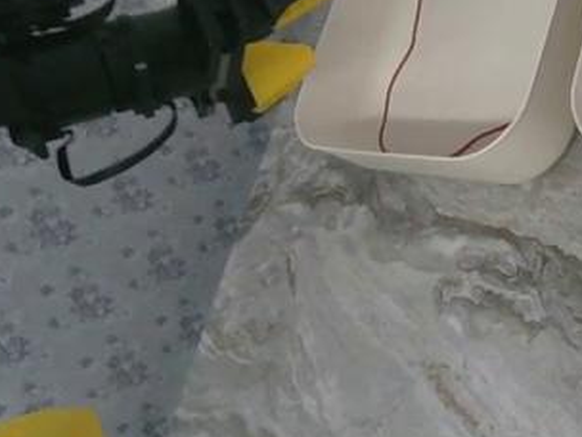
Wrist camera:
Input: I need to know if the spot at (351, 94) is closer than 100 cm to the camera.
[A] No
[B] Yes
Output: B
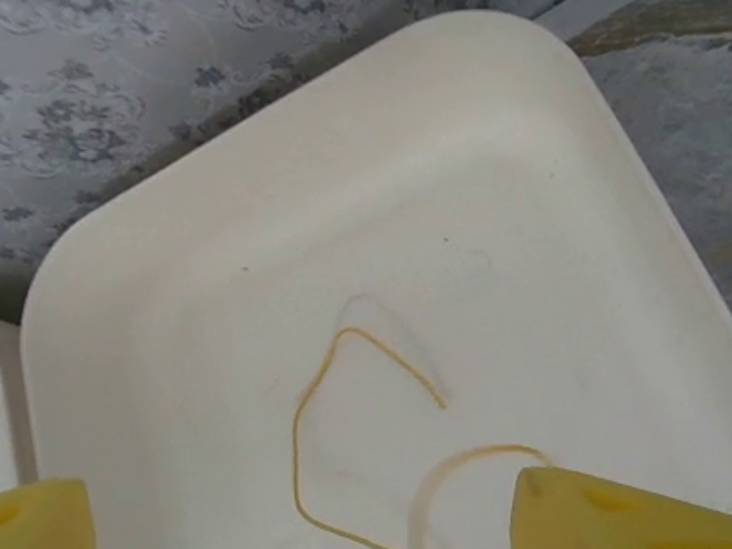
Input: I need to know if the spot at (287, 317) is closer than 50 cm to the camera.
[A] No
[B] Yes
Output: B
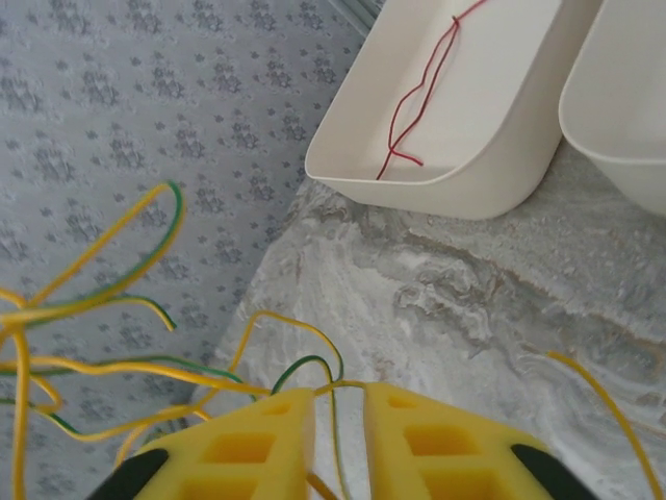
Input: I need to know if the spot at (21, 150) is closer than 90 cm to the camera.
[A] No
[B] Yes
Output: B
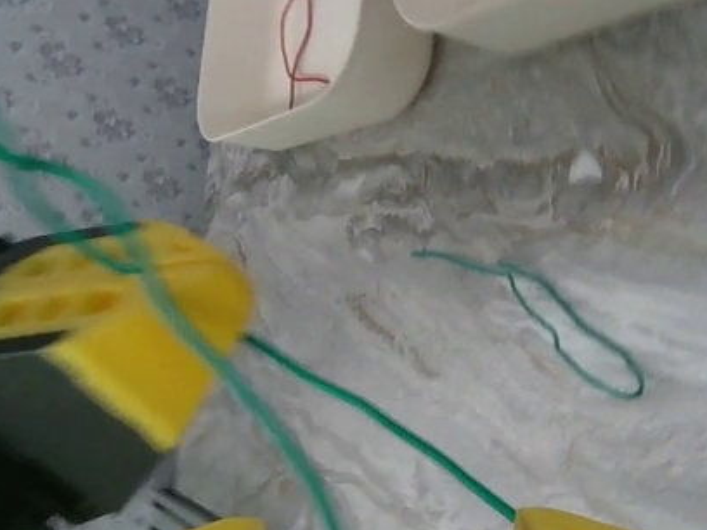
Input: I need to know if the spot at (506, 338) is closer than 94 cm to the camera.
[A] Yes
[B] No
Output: A
